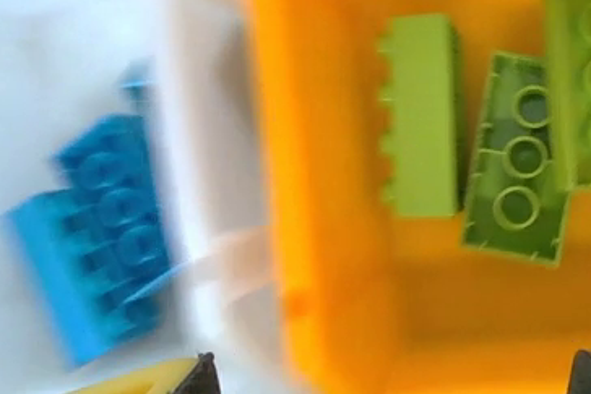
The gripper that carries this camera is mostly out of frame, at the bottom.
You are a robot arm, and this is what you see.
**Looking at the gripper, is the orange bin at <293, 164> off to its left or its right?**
left

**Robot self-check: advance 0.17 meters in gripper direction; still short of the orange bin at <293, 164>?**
no

